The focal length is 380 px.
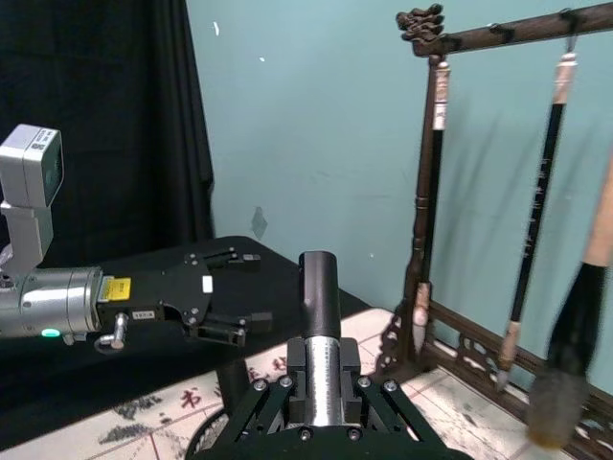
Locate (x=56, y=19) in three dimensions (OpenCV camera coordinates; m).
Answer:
(-0.487, -0.414, 0.734)

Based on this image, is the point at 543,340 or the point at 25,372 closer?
the point at 543,340

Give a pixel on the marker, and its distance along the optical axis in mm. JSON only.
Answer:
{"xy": [318, 288], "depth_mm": 169}

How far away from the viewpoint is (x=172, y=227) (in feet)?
3.207

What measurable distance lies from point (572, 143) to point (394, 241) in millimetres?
244

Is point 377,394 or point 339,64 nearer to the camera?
point 377,394

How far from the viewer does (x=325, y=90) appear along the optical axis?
1.908 ft

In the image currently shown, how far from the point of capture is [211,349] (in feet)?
1.547

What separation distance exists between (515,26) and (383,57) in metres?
0.261

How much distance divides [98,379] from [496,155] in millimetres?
497

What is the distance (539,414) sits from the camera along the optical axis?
25.6 centimetres

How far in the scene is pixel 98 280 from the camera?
33.5 cm

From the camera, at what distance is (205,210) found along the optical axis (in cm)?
100.0

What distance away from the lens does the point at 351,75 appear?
1.753ft

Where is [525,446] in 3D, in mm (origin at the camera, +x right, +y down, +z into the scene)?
(197, 193, 333)

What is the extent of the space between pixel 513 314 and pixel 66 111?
0.882 meters

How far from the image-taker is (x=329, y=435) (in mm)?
109

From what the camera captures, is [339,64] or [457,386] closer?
[457,386]
